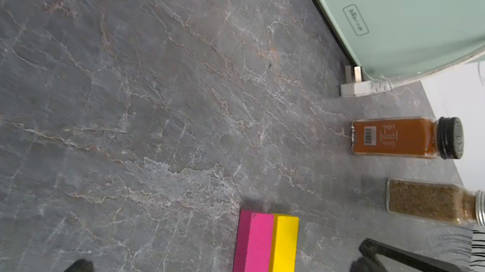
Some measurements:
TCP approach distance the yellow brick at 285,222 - 0.12 m.
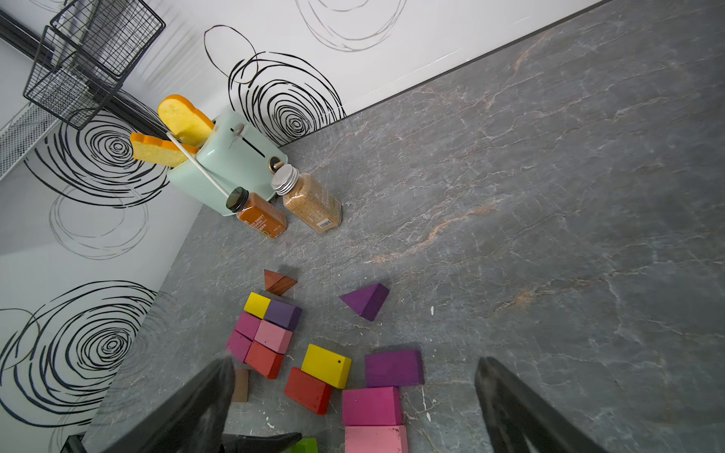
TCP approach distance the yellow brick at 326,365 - 0.14 m.
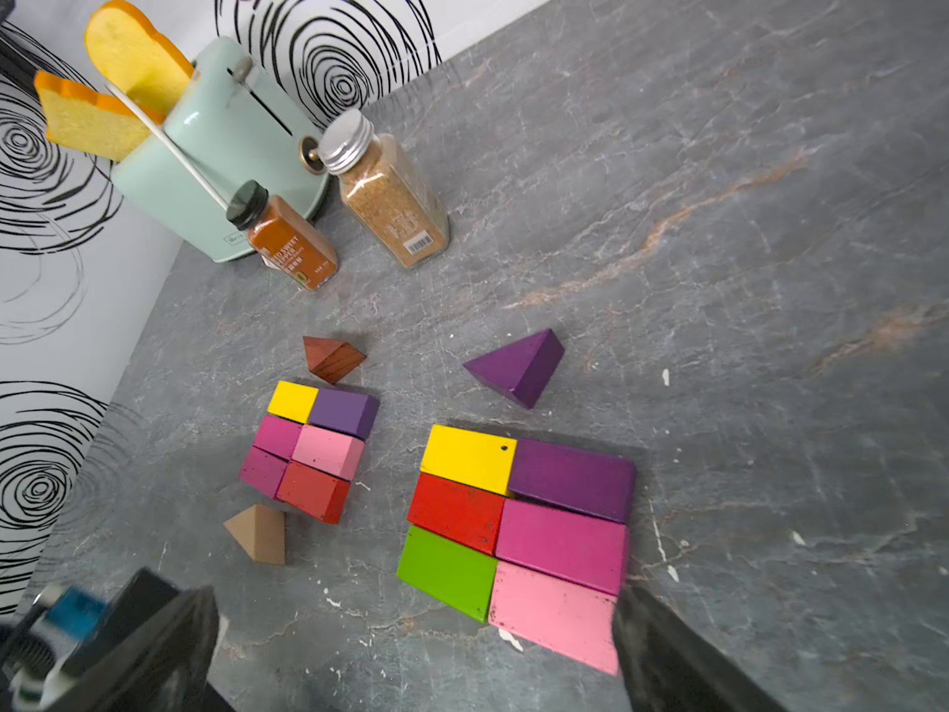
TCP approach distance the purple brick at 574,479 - 0.11 m.
